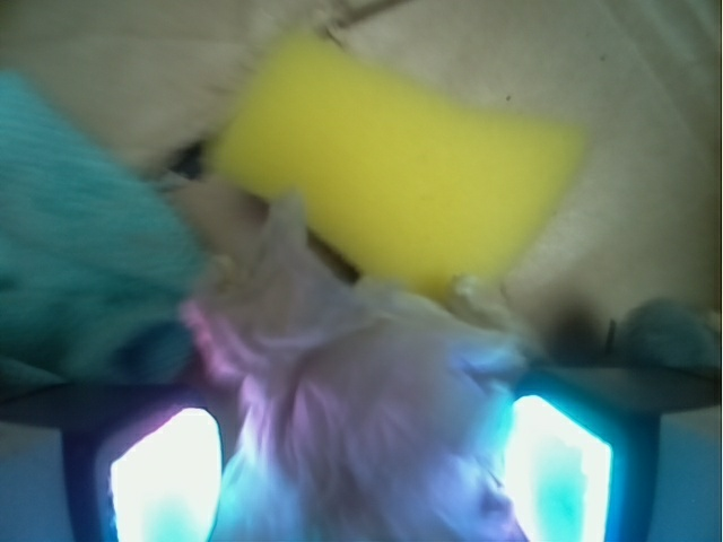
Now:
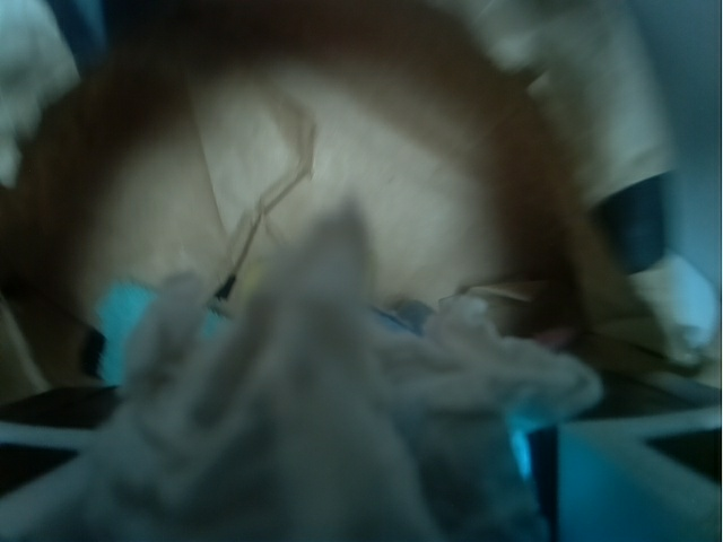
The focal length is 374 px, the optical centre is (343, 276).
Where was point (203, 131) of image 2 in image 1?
out of view
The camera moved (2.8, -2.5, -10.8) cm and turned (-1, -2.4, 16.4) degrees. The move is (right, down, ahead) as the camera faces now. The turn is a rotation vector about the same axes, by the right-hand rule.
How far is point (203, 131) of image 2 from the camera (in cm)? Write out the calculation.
In image 1: out of view, so can't triangulate
Estimated depth ≈ 17.2 cm
